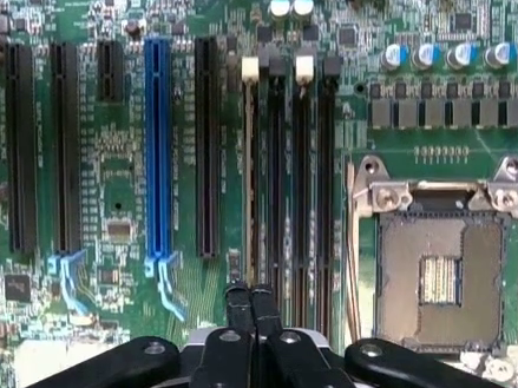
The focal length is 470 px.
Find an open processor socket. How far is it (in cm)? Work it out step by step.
Location: (444, 275)
Edge pixels: (438, 353), (442, 215)
Size in pixels = √((442 - 438)² + (353 - 215)²) = 138 px
True size ≈ 5.7 cm
Distance = focal length × true size / size in pixels = 470 × 5.7 / 138 = 19.4 cm
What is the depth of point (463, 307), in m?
0.189
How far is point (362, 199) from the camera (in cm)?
19.0
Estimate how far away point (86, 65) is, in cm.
20.0
